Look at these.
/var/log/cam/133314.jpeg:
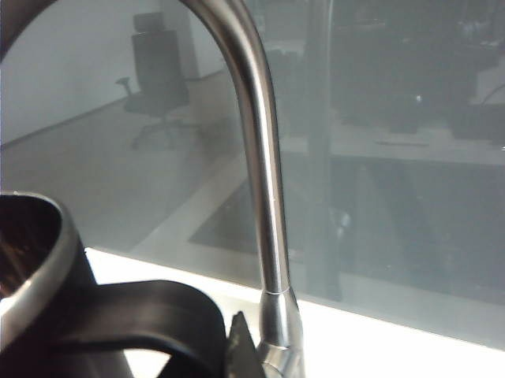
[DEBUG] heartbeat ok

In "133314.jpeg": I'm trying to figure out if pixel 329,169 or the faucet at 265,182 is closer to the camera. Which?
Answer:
the faucet at 265,182
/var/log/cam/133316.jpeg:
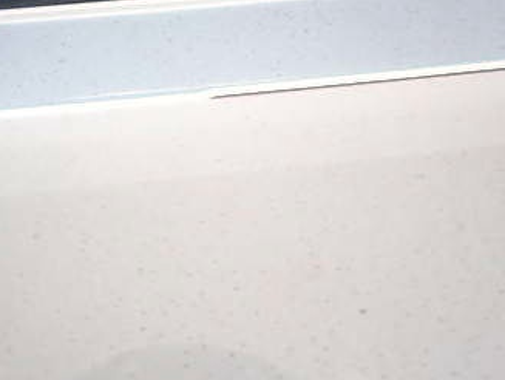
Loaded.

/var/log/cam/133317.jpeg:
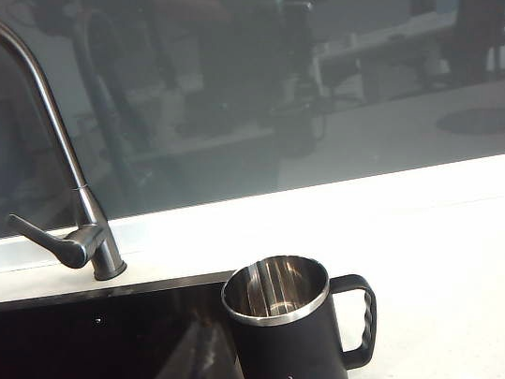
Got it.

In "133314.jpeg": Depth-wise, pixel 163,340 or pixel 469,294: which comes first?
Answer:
pixel 163,340
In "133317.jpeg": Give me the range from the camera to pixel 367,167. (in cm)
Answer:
~63.5cm
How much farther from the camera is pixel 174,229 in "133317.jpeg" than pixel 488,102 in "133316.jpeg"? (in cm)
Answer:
29.5cm
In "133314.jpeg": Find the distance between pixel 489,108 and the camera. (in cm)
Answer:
~24.8cm
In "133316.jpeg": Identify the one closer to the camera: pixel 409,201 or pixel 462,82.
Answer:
pixel 409,201
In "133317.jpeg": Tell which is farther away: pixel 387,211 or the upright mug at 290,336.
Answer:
pixel 387,211
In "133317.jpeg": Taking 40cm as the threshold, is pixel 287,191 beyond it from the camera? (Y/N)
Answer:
Y
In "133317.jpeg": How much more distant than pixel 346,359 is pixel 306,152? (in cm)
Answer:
~28.1cm
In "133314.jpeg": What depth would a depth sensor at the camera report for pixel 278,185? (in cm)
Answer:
~26.0cm
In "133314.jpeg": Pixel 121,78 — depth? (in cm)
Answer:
~34.7cm
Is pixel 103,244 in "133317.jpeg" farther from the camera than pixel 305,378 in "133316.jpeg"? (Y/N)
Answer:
Y
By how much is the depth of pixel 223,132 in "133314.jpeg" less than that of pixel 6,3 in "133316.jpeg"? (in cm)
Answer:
5.5cm
